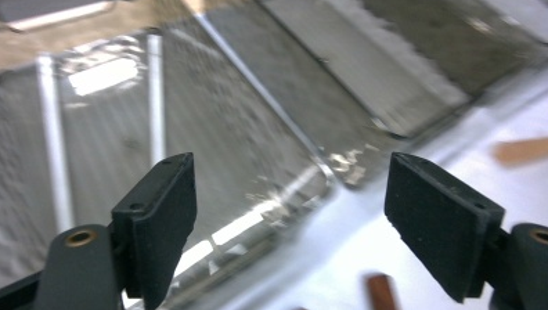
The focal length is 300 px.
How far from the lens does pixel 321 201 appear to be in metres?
0.146

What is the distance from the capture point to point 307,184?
6.92 inches

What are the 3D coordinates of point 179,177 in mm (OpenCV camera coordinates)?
(-26, 6, 82)

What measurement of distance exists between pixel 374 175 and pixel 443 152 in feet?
0.298

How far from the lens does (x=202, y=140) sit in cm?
24.2

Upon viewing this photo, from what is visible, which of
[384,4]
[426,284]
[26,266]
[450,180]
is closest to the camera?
[450,180]

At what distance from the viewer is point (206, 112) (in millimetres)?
256

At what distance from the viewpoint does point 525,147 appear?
0.267 m

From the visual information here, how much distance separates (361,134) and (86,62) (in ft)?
0.827

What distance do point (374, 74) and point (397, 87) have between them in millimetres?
27

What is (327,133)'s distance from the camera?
226mm

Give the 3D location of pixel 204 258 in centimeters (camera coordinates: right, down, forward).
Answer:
(-4.6, 6.8, 19.6)

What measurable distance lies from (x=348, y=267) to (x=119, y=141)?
0.194 m

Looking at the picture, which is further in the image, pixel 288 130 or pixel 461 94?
pixel 461 94

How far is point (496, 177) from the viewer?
26.1 centimetres

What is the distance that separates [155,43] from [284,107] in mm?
145

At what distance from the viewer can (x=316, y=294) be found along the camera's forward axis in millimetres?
195

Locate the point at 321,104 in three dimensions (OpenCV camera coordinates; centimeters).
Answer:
(3.4, -3.6, 21.5)

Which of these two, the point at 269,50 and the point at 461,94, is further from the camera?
the point at 461,94

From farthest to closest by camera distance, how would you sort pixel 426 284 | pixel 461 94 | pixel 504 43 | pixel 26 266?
1. pixel 461 94
2. pixel 504 43
3. pixel 426 284
4. pixel 26 266

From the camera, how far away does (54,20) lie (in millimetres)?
251

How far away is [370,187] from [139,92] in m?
0.212
